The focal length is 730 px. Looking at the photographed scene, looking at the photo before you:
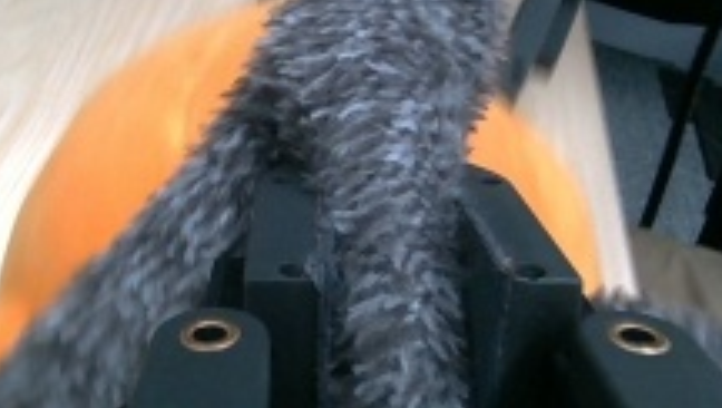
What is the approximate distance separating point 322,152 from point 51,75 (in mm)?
213

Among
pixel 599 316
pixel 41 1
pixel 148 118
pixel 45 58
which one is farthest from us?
pixel 41 1

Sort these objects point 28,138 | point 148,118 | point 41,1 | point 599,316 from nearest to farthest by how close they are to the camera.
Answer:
point 599,316 → point 148,118 → point 28,138 → point 41,1

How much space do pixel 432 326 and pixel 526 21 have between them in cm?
11.0

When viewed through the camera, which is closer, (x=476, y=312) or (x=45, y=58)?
(x=476, y=312)

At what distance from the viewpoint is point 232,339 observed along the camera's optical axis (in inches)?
2.80

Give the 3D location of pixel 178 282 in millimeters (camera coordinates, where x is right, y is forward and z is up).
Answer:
(-24, 93, -10)

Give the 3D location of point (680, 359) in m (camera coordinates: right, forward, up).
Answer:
(0.030, 0.071, -0.015)

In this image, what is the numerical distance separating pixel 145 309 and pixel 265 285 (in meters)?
0.022

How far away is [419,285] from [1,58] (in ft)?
0.806

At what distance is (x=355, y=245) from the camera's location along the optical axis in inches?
3.49

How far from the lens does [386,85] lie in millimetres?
100

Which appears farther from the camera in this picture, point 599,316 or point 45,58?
point 45,58

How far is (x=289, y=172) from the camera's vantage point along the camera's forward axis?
10.1 centimetres

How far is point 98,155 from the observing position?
12.9cm

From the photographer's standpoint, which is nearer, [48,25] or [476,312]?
[476,312]

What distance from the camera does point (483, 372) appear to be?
8.3 cm

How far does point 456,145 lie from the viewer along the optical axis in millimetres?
100

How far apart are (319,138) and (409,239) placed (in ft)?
0.063

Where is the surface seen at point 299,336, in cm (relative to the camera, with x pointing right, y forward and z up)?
(-0.7, 7.9, -1.4)

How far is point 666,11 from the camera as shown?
1339 millimetres

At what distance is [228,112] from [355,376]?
45mm

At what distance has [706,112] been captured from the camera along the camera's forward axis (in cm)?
147.1
